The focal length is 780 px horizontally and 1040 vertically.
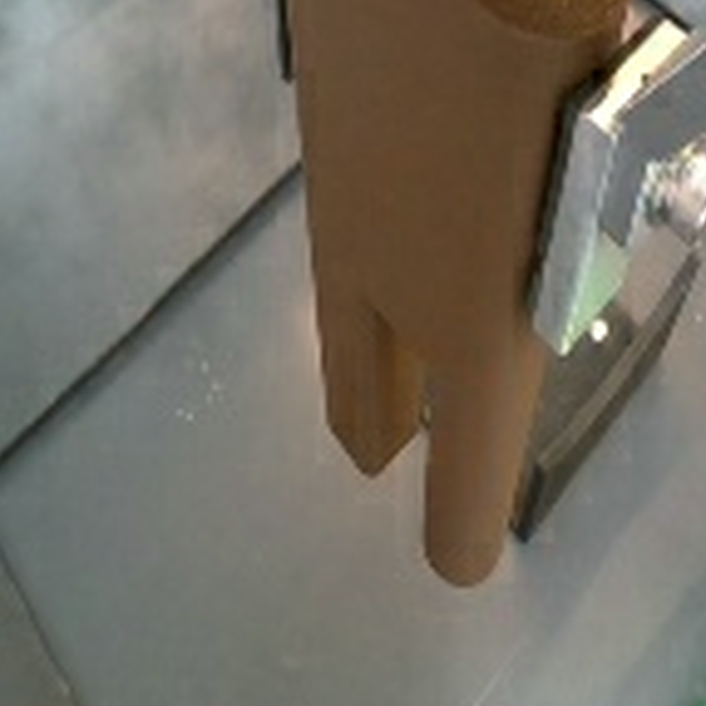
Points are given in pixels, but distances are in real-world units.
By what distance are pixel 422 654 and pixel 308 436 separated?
10.8 cm

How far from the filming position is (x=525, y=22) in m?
0.107

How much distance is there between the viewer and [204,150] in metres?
0.468

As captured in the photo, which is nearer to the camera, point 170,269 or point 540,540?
point 540,540

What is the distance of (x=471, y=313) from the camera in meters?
0.150

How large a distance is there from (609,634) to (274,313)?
0.230 metres

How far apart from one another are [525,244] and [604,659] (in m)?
0.296

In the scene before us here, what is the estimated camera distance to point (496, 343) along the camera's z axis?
154 millimetres

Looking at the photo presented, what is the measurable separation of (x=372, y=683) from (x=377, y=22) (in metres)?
0.304

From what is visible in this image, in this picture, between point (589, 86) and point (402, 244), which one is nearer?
point (589, 86)

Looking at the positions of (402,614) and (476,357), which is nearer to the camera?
(476,357)

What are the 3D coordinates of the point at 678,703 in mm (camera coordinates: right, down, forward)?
(159, 128, 374)

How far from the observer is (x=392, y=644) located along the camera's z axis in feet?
1.290

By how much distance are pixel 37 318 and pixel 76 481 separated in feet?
0.235

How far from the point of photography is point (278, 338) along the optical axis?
46.1 cm

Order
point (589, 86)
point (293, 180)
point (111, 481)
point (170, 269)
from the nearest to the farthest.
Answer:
point (589, 86), point (111, 481), point (170, 269), point (293, 180)

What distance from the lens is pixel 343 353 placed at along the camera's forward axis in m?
0.218

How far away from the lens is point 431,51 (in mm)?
122

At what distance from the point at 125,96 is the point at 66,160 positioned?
0.143ft

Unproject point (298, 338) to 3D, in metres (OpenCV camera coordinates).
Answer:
(-0.032, -0.007, 0.460)

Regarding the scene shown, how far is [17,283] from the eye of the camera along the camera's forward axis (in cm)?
43.1

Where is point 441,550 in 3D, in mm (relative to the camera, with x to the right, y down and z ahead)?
(27, 45, 236)

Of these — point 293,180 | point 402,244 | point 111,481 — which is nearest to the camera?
point 402,244
